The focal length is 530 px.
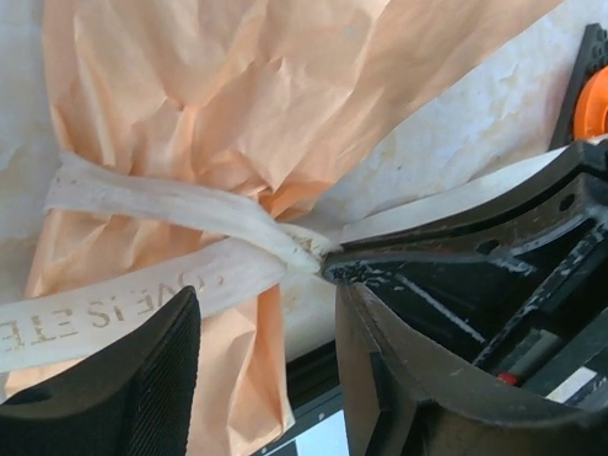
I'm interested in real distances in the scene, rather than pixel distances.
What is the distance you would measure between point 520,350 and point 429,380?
0.143 m

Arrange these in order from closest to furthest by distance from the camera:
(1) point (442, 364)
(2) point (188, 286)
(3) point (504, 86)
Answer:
(1) point (442, 364) < (2) point (188, 286) < (3) point (504, 86)

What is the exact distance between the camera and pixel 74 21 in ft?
0.520

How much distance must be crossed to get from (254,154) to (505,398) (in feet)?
0.446

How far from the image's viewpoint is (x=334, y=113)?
0.629ft

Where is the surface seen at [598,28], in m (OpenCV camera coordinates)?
(0.248, -0.168, 0.458)

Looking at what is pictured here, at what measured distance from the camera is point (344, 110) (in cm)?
19.7

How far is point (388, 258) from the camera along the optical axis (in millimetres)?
237

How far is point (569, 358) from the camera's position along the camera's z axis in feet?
0.659

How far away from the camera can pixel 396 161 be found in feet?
1.099

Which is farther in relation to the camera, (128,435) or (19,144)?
(19,144)

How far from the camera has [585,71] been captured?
1.483ft

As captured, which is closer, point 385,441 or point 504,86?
point 385,441

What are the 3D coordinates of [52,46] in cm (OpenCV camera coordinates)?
(-8.3, -6.0, 17.0)

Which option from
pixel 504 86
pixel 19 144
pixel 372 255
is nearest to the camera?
pixel 19 144

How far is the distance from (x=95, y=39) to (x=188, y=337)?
0.103 meters

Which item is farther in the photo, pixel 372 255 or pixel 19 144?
pixel 372 255

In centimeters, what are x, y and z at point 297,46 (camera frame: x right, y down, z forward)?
(-0.2, -5.9, 17.2)

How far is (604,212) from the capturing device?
0.179 m

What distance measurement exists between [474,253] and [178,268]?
11.3 centimetres

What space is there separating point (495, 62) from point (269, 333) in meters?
0.285

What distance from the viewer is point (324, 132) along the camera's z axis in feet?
0.650

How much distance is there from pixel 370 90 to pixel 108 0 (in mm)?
96
